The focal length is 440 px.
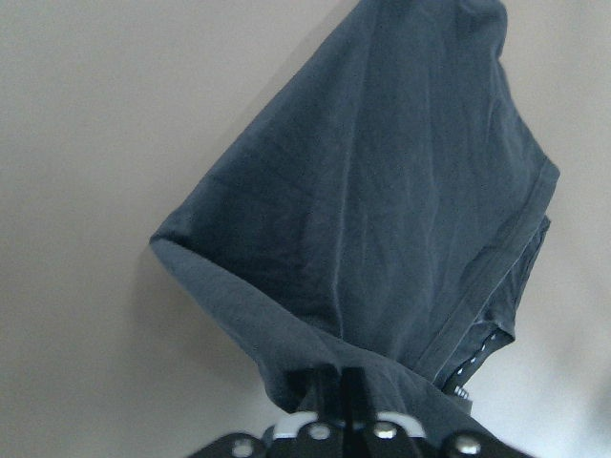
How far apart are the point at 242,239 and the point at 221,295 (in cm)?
6.2

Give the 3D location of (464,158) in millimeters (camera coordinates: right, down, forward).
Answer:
(137, -63, 385)

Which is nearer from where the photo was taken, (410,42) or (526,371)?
(410,42)

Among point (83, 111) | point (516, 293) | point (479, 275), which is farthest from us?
point (516, 293)

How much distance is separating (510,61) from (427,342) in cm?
27.3

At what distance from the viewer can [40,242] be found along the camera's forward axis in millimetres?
215

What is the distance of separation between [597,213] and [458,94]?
0.289 metres

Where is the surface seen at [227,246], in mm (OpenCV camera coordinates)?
(-44, 9, 252)

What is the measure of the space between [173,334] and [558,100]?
0.454 meters

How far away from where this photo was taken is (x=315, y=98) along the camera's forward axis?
0.914 feet

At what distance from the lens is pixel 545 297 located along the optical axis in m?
0.478

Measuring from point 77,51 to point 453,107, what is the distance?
28.2 cm

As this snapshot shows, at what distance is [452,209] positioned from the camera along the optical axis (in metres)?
0.380

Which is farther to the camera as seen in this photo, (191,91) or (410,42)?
(410,42)

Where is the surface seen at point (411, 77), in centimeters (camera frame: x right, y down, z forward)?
(8.0, -11.6, 33.4)

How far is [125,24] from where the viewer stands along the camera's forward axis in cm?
22.9

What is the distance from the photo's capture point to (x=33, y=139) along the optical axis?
0.211 metres

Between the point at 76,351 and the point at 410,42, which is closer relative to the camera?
the point at 76,351

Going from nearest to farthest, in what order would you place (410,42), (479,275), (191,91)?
1. (191,91)
2. (410,42)
3. (479,275)

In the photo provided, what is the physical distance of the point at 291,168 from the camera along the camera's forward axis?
27.0cm

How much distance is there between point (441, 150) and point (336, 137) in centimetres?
12.1

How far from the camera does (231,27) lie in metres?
0.261

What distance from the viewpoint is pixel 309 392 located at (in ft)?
0.439
